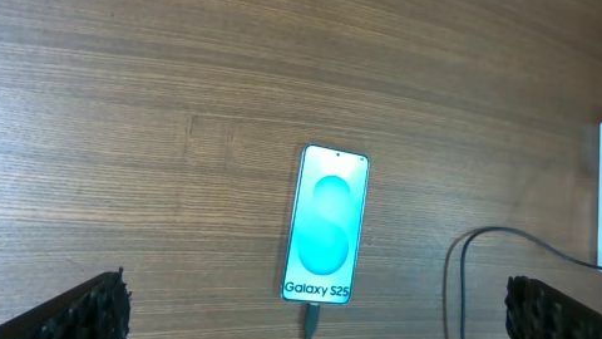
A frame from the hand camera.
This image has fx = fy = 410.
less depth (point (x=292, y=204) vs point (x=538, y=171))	point (x=292, y=204)
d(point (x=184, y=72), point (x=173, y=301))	8 inches
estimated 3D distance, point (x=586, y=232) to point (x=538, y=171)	4 inches
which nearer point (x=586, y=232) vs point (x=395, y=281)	point (x=395, y=281)
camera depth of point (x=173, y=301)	14 inches
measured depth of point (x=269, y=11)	15 inches
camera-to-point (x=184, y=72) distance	14 inches
